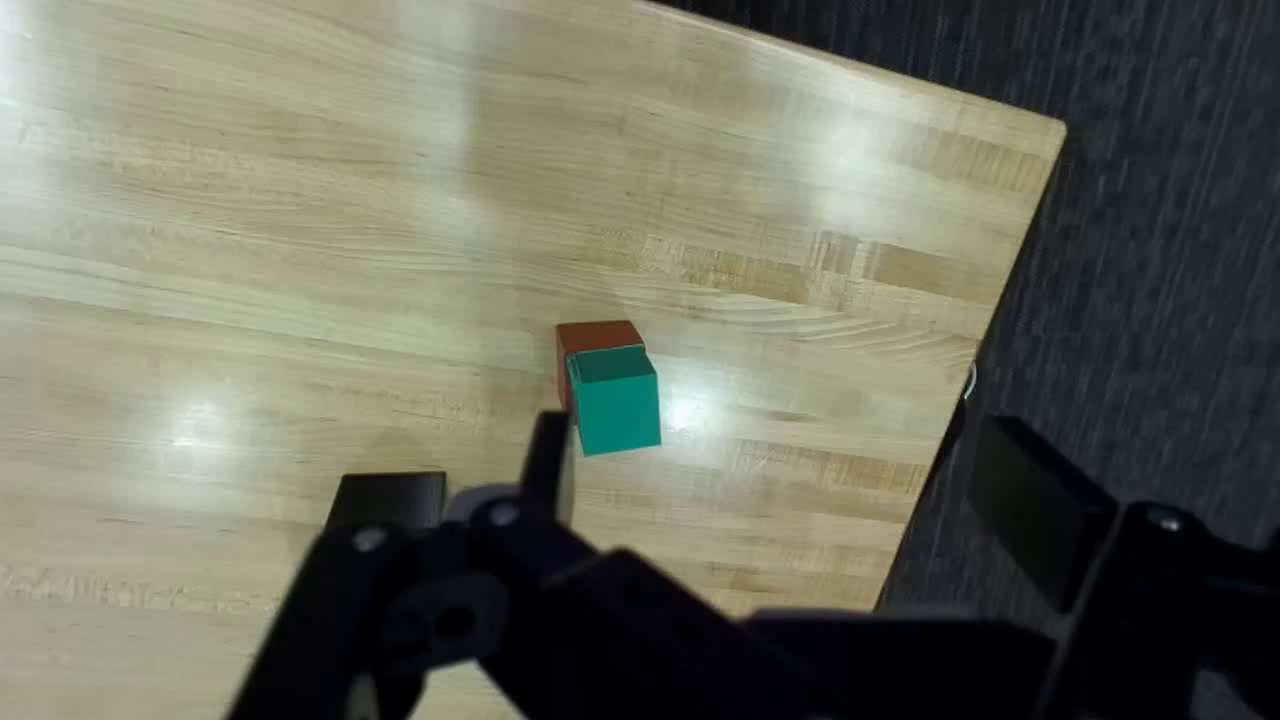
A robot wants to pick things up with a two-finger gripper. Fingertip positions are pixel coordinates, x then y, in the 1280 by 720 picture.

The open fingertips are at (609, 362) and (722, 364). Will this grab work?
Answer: No

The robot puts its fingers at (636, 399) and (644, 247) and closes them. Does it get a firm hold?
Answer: No

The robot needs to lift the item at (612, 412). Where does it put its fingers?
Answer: [[554, 364], [669, 421]]

